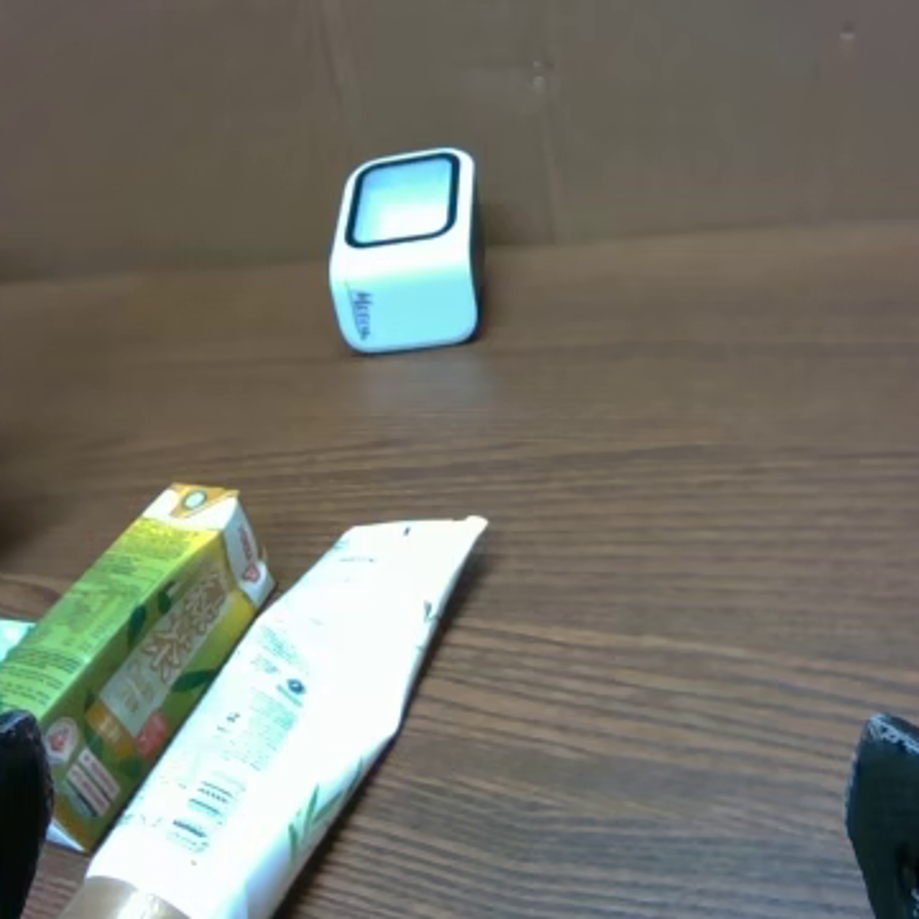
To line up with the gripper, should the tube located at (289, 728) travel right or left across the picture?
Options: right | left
right

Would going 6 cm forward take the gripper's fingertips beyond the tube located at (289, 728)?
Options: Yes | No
No

